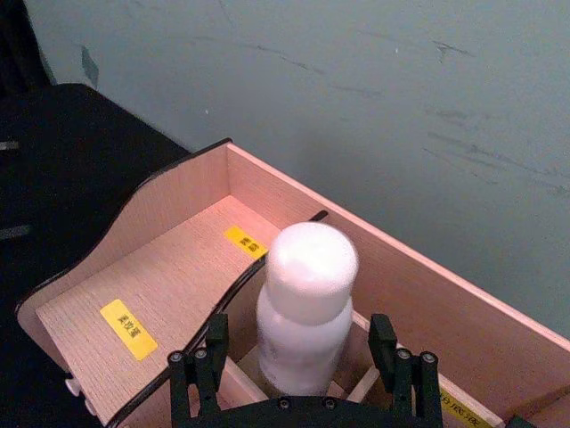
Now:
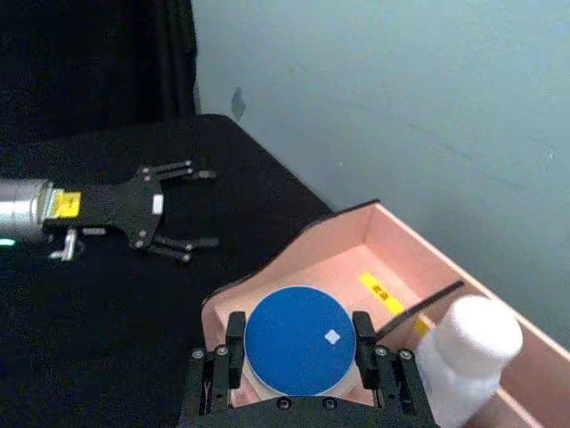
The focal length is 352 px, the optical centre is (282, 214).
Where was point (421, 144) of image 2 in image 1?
[275, 68]
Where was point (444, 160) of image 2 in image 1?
[300, 81]
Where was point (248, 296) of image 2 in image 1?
[84, 287]
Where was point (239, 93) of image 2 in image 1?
[86, 52]
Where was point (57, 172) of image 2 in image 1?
out of view
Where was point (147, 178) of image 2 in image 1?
out of view
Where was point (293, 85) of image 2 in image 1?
[134, 27]
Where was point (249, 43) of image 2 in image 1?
out of view
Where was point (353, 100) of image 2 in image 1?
[196, 31]
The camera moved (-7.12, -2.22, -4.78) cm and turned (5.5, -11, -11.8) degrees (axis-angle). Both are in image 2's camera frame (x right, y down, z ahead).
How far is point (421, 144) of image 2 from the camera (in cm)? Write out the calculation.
In image 1: (275, 68)
Lens distortion: small
Corrected for the turn = (275, 68) rotated by (-5.5, 11, 11.8) degrees = (368, 112)
Parallax in x = 368 - 421 = -53 px
Pixels from centre = 368 - 282 = 86 px
Depth = (focal length * move right - pixels from centre * move ahead) / parallax = (352 * (-7.12) - 86 * (-4.78)) / (-53) = (-2506.24 - (-411.08)) / (-53) = -2095.16 / (-53) = 39.5 cm
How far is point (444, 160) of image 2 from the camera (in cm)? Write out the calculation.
In image 1: (300, 81)
Lens distortion: small
Corrected for the turn = (300, 81) rotated by (-5.5, 11, 11.8) degrees = (391, 128)
Parallax in x = 391 - 444 = -53 px
Pixels from centre = 391 - 282 = 109 px
Depth = (focal length * move right - pixels from centre * move ahead) / parallax = (352 * (-7.12) - 109 * (-4.78)) / (-53) = (-2506.24 - (-521.02)) / (-53) = -1985.22 / (-53) = 37.5 cm
